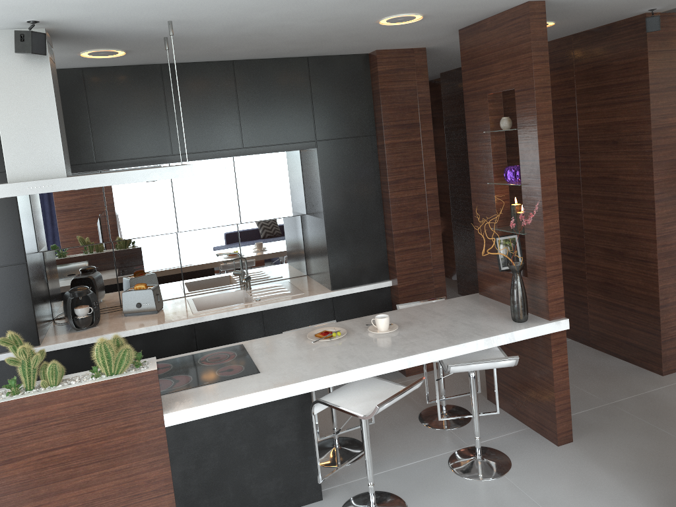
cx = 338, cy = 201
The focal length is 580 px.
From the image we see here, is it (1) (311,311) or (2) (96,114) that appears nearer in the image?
(2) (96,114)

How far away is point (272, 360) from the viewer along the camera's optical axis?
3156mm

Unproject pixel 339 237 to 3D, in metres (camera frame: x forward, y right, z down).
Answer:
(4.51, 0.01, 0.28)

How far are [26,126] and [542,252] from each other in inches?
108

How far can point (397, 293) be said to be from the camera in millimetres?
4565

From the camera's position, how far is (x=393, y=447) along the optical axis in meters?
3.59

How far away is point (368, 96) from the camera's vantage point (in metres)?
4.52

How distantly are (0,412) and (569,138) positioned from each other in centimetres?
427

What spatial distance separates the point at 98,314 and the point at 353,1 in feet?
9.50

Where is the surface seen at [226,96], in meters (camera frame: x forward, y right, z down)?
(4.16, -0.79, -0.75)

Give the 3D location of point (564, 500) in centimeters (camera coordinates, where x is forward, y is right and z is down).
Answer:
(293, 114, 150)

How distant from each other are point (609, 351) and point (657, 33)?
7.98ft

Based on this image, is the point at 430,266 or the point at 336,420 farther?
the point at 430,266

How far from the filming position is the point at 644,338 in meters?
4.29

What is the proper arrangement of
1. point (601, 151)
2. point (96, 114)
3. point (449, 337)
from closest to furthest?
1. point (449, 337)
2. point (96, 114)
3. point (601, 151)

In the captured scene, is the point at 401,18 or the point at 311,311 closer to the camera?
the point at 401,18

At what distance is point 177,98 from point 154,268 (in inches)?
58.0

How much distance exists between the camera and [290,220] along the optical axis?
507 centimetres

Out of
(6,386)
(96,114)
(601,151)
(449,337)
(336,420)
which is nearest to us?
(6,386)

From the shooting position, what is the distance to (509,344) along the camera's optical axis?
375 cm

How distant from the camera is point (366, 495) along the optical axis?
123 inches

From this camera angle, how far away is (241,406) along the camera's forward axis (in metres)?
2.74

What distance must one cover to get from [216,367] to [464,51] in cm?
248
